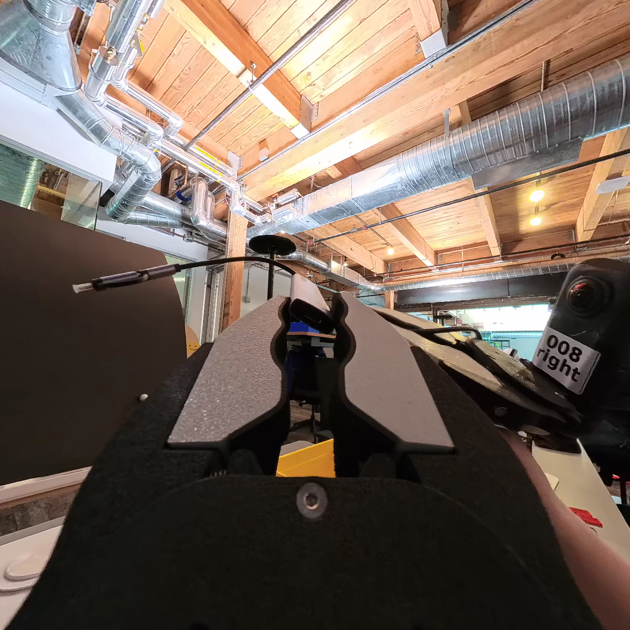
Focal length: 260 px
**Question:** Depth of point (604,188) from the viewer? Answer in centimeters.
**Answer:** 304.0 centimeters

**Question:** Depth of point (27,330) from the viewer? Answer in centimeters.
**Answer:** 34.0 centimeters

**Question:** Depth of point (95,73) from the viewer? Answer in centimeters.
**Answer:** 179.8 centimeters

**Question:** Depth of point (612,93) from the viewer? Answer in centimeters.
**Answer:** 160.5 centimeters

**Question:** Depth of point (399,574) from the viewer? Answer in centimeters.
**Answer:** 4.1 centimeters

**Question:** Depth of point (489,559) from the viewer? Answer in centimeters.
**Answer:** 4.3 centimeters

